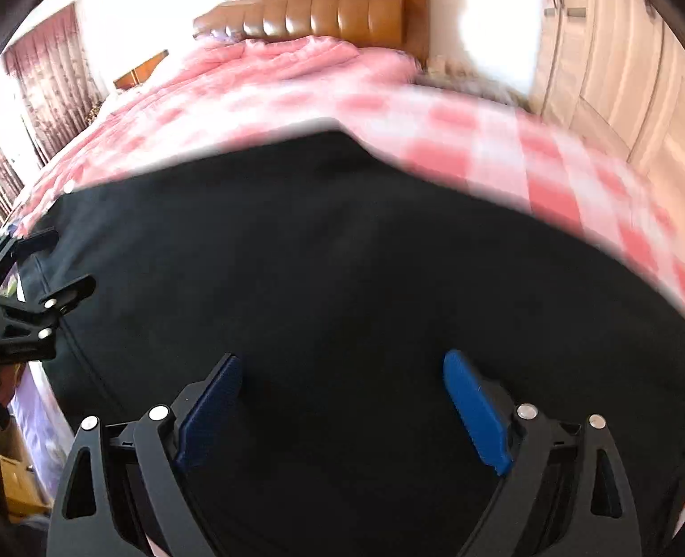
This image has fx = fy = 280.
Of the two, the spot at pixel <380, 64> and the spot at pixel <221, 291>, the farther is the spot at pixel <380, 64>.
The spot at pixel <236, 478> and the spot at pixel <230, 157> differ in depth, and the closer of them is the spot at pixel <236, 478>.
The depth gap between the spot at pixel <313, 503> and the farther spot at pixel <250, 336> is 48 millimetres.
In the real scene, the spot at pixel <313, 503> and the spot at pixel <392, 67> are separated by 1256 millimetres, point to point.
